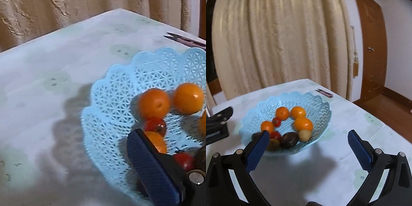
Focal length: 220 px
**What distance is there between the point at (152, 185) and the point at (31, 163), in m? Just the number.**
0.183

**distance the point at (195, 53) and the point at (176, 22)
Measure in m. Just the number.**
0.755

**what depth is the point at (195, 53) at
Measure in m. Just the number.**
0.276

**How far is the point at (140, 98) from me, looking through this camera, in m? Just the number.**
0.258

